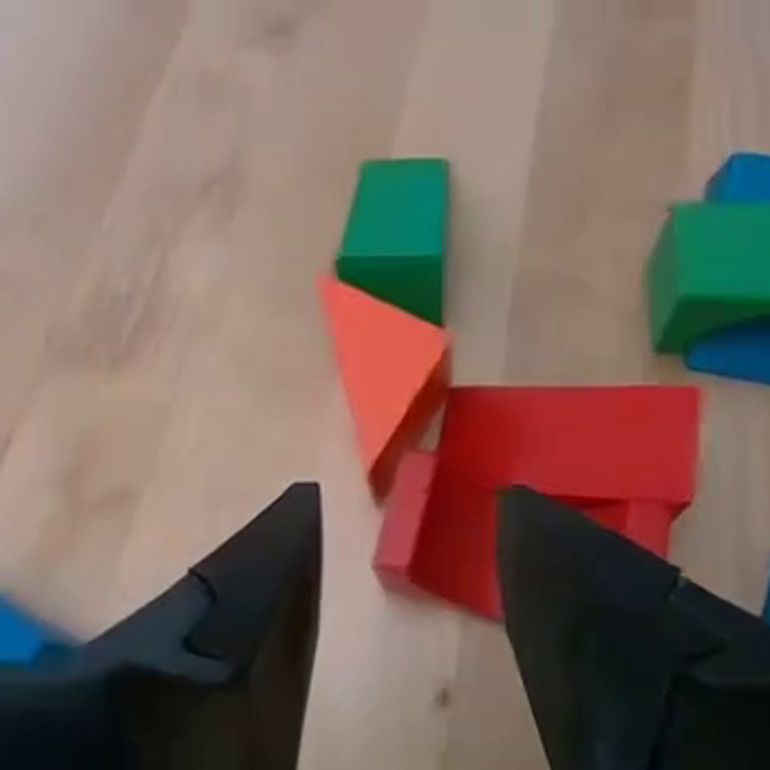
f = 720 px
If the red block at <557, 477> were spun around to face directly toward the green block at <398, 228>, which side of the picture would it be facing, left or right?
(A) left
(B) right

A

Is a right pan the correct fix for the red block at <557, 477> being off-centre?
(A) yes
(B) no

A

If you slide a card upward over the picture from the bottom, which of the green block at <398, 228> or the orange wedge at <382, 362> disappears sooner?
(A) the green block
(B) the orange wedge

B

